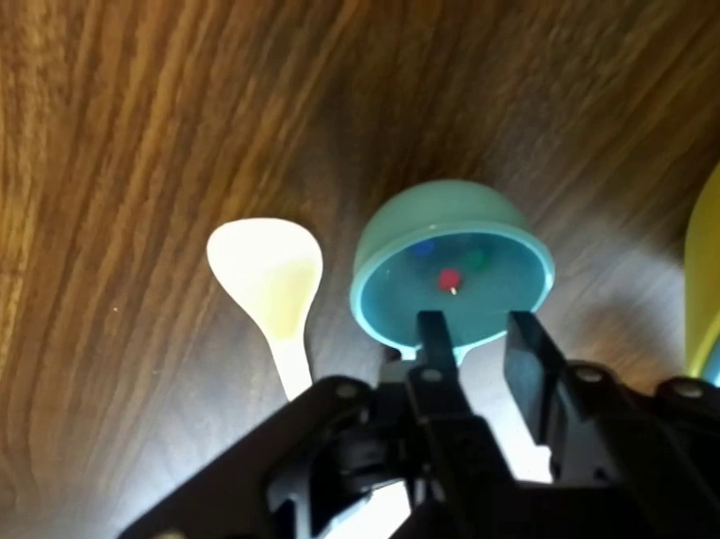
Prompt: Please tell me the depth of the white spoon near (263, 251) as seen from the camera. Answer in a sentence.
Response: From the viewpoint of this photo, the white spoon near (263, 251) is 7.7 inches away.

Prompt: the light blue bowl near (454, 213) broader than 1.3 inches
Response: yes

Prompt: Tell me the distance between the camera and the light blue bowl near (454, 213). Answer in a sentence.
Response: Along the camera's viewing axis, the light blue bowl near (454, 213) is 6.3 inches out.

